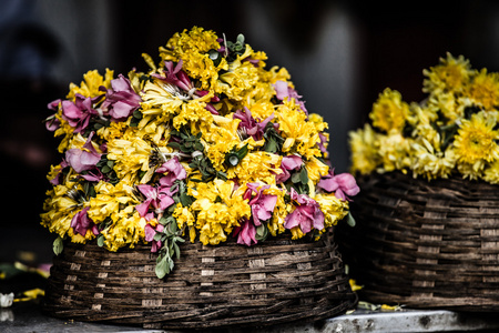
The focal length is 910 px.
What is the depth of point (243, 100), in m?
0.971
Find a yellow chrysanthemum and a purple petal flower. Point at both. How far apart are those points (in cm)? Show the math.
Yellow chrysanthemum: at (61, 205), depth ≈ 96.8 cm
Purple petal flower: at (120, 99), depth ≈ 95.5 cm
Gap in the image plane ≈ 13.0 cm
Depth gap = 96.8 - 95.5 = 1.3 cm
Total distance = sqrt(gap in the image plane^2 + depth gap^2) = sqrt(13.0^2 + 1.3^2) = 13.1 cm
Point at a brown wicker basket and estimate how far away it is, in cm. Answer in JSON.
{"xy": [201, 284], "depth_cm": 91.1}
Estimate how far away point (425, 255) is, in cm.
103.3
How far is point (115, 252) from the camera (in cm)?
93.0
